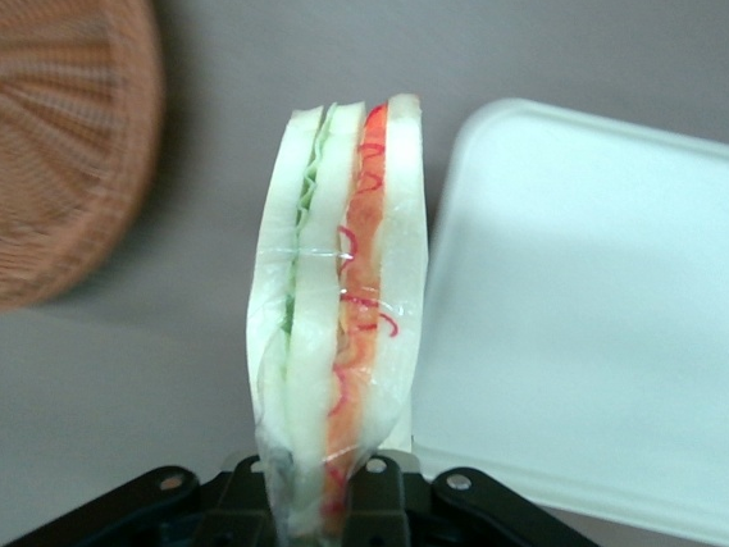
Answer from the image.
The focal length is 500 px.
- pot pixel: Pot not found
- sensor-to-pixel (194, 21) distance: 29 centimeters
